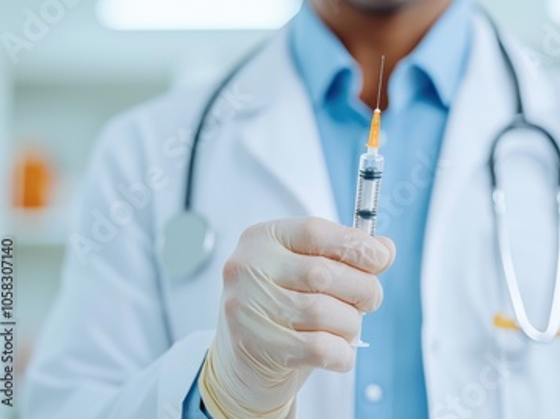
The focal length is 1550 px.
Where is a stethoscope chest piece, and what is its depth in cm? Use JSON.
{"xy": [185, 246], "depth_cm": 112.5}
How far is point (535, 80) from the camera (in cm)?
125.2
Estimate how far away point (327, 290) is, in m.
0.971
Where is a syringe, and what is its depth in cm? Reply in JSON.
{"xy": [368, 179], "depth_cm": 99.0}
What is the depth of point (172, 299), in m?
1.125
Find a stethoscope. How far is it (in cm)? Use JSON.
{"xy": [197, 230], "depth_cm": 113.2}
